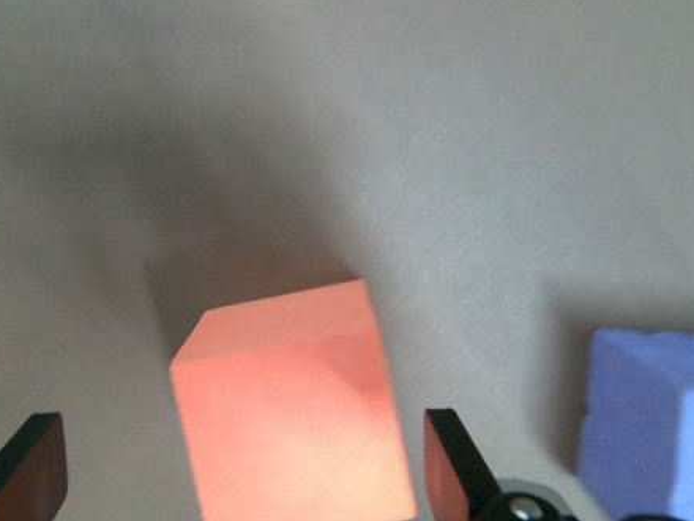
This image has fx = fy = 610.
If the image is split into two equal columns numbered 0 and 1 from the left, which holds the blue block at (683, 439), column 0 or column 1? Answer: column 1
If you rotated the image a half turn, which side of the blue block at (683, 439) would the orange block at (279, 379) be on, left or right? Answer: right
